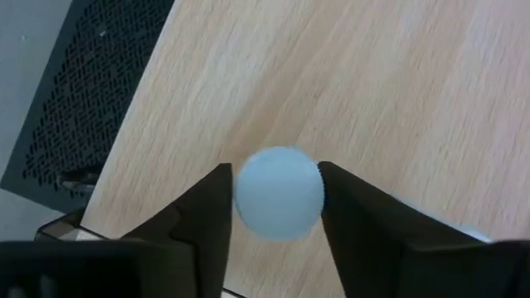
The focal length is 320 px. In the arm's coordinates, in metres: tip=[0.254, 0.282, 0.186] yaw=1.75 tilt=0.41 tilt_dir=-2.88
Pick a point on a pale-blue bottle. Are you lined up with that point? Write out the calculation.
Pale-blue bottle: at (280, 192)
Going straight down, the gripper lands at: (274, 178)
Offset right in the picture ≈ 0.001 m
Offset up in the picture ≈ -0.001 m
Picture right, in the arm's axes = (cos(yaw), sin(yaw)) = (cos(1.75), sin(1.75)) = (-0.178, 0.984)
Picture up, in the arm's axes = (-sin(yaw), cos(yaw)) = (-0.984, -0.178)
Move = offset right × picture right + offset up × picture up = 0.001 × (-0.178, 0.984) + (-0.001) × (-0.984, -0.178) = (0.001, 0.001) m
Target = tip + move = (0.254, 0.282) + (0.001, 0.001) = (0.255, 0.283) m
Length of the move = √(0.001² + 0.001²) = 0.001 m
Lined up (within 0.02 m)? 0.001 < 0.02, so yes
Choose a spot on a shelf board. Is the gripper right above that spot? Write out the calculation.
Shelf board: at (361, 58)
Going straight down, the gripper lands at: (274, 178)
Offset right in the picture ≈ 0.044 m
Offset up in the picture ≈ 0.052 m
Picture right, in the arm's axes = (cos(yaw), sin(yaw)) = (cos(1.75), sin(1.75)) = (-0.178, 0.984)
Picture up, in the arm's axes = (-sin(yaw), cos(yaw)) = (-0.984, -0.178)
Move = offset right × picture right + offset up × picture up = 0.044 × (-0.178, 0.984) + 0.052 × (-0.984, -0.178) = (-0.059, 0.034) m
Target = tip + move = (0.254, 0.282) + (-0.059, 0.034) = (0.195, 0.316) m
Length of the move = √((-0.059)² + 0.034²) = 0.068 m
Lined up (within 0.02 m)? 0.068 ≥ 0.02, so no
